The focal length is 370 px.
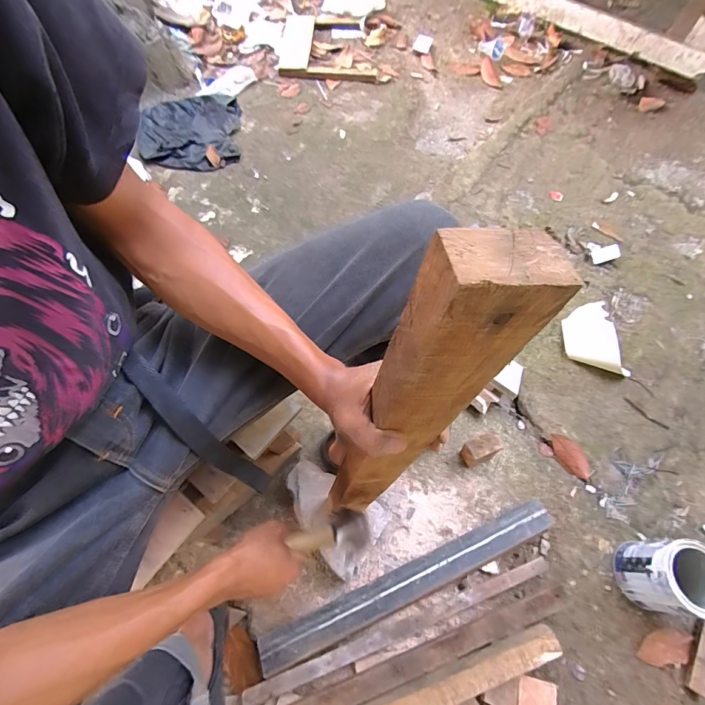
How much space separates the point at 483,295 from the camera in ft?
0.52

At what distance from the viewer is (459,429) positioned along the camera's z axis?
810 millimetres

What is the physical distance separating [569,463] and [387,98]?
130.1 cm

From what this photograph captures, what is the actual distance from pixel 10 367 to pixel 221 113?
1276mm

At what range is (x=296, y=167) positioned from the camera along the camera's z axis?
115.4 cm

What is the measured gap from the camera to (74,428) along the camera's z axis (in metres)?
0.32

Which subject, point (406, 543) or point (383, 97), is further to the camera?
point (383, 97)

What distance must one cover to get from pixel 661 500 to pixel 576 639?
1.089 feet

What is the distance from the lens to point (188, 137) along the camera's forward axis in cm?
117.4

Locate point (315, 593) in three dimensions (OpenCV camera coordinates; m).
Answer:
(-0.068, 0.440, 0.674)

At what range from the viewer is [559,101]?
4.366 feet

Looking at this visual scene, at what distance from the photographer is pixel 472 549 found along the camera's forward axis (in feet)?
2.17

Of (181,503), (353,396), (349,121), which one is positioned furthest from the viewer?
(349,121)

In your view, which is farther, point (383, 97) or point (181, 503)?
point (383, 97)

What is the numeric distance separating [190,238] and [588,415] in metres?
0.88

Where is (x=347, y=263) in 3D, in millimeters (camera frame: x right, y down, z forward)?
(-5, -96, 400)

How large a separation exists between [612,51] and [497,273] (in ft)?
6.67

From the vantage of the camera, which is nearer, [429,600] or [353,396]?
[353,396]

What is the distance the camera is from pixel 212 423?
387 millimetres

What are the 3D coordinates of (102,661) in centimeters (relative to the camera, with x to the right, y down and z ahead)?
(-19.6, 24.2, 28.9)

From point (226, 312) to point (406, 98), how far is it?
1.34 m

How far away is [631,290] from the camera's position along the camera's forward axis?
989 millimetres

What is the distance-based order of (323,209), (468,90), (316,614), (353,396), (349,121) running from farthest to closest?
(468,90) > (349,121) > (323,209) > (316,614) > (353,396)
